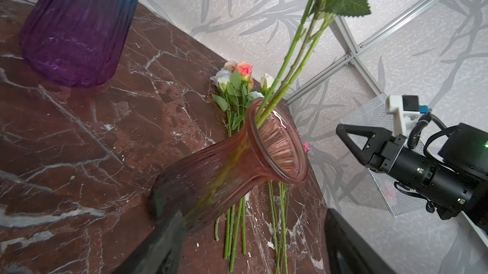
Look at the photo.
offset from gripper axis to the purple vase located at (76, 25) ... left by 8.0 inches; up by 2.7 inches
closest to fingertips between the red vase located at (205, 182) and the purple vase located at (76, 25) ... the red vase
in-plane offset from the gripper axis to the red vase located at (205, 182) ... left by 2.2 inches; down by 3.7 inches
